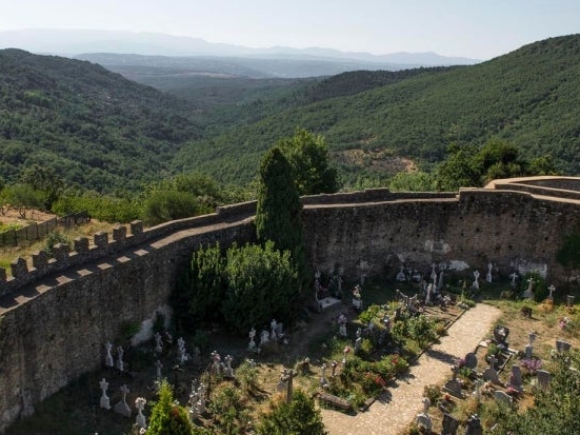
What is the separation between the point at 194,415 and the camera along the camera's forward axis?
15.7 metres

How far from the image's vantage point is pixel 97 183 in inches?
3087

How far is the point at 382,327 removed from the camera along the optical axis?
69.8 ft

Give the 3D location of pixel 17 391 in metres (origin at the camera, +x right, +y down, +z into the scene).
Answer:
(-7.46, 4.75, 14.77)

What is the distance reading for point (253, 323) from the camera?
19.9 m

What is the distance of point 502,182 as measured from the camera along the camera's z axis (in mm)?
29205

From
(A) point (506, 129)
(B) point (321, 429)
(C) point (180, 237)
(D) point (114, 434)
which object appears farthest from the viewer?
(A) point (506, 129)

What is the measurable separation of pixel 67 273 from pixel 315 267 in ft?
37.8

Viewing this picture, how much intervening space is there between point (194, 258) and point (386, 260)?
10.1 meters

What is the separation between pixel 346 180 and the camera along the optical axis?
234ft

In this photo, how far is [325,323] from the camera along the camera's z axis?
21.9 m

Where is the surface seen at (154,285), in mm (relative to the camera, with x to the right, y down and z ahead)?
(-4822, 2429, 19391)

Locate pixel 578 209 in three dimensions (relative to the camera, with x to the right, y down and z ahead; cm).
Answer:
(1242, -36, 2444)

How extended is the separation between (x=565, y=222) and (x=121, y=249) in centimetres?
1893

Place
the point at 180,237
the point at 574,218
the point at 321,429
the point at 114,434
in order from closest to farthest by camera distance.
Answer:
1. the point at 321,429
2. the point at 114,434
3. the point at 180,237
4. the point at 574,218

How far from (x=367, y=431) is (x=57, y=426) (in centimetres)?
861

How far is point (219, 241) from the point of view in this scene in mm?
21690

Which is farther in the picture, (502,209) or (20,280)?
(502,209)

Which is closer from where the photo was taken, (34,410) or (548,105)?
(34,410)

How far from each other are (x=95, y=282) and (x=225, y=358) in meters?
4.90

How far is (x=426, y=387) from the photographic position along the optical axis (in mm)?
17570

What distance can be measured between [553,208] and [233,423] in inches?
688
